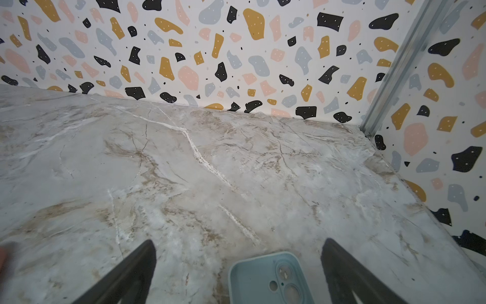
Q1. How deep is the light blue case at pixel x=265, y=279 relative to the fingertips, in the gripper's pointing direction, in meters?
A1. 0.033 meters or so.

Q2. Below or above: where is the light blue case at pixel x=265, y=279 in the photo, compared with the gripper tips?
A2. The light blue case at pixel x=265, y=279 appears below the gripper tips in the photo.

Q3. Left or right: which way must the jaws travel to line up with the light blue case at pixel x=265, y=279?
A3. My answer: right.

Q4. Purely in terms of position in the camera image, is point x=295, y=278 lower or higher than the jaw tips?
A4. Point x=295, y=278 is lower in the camera image.

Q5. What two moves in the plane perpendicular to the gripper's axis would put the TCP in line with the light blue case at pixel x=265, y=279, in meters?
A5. Shift 0.026 meters to the right and 0.091 meters down.

